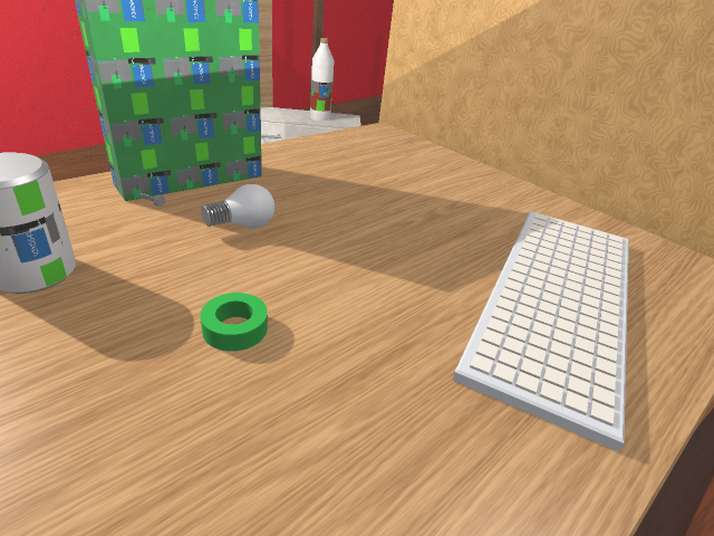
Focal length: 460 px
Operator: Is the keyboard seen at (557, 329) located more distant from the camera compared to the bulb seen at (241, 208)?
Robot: No.
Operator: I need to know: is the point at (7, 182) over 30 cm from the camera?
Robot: Yes.
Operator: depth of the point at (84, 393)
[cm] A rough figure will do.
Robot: ~34 cm.
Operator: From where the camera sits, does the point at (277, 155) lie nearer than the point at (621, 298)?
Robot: No.
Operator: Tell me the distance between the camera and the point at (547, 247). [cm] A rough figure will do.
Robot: ~56 cm.
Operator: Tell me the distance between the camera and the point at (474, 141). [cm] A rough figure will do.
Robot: ~83 cm.
